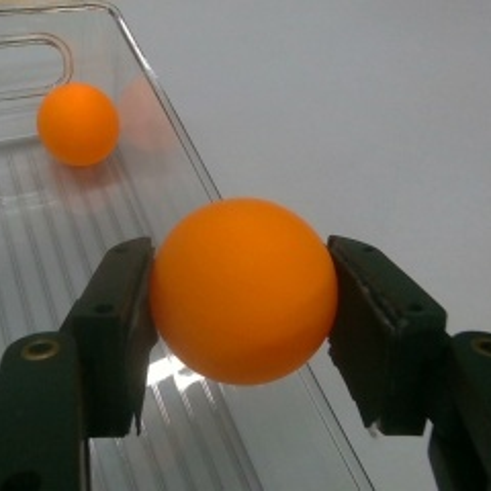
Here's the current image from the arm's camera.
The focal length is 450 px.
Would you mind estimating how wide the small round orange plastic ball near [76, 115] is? 3.7 cm.
